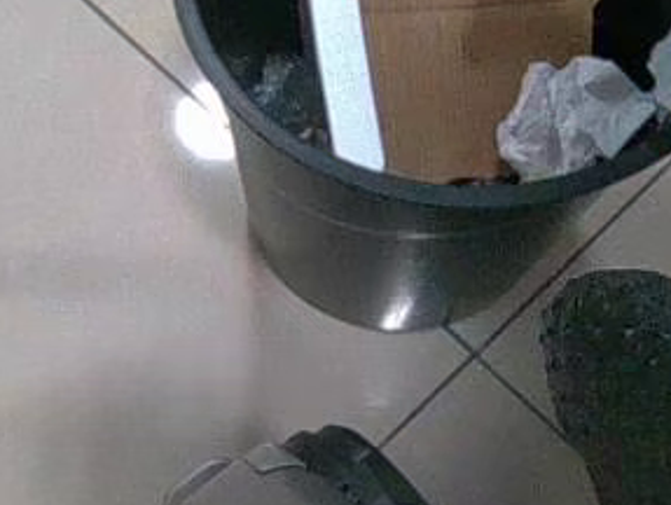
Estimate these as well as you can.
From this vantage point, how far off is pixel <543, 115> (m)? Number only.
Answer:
0.506
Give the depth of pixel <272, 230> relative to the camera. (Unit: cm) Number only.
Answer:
54.8
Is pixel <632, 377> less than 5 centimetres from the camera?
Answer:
no
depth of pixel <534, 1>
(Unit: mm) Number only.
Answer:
533
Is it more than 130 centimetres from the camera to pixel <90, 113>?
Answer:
no
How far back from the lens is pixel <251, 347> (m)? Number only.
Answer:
0.636
